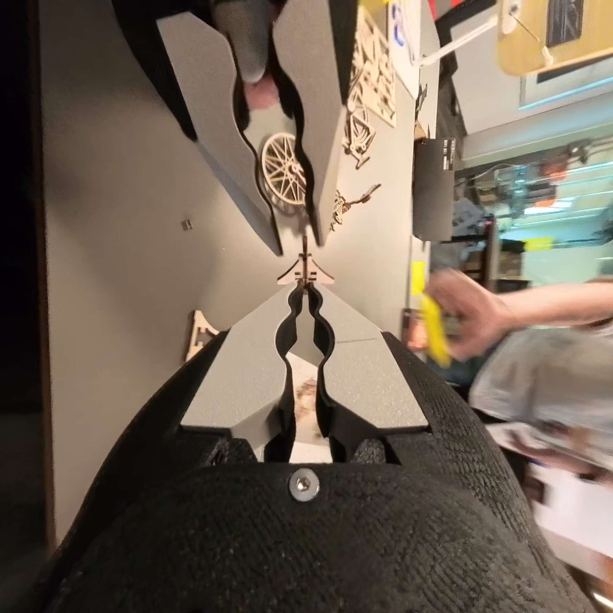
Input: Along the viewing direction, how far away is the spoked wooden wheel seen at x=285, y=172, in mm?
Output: 254
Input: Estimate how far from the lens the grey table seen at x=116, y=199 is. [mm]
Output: 158
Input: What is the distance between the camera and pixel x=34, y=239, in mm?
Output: 132
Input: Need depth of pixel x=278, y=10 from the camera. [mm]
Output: 119
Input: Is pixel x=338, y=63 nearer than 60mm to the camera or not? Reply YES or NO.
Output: NO
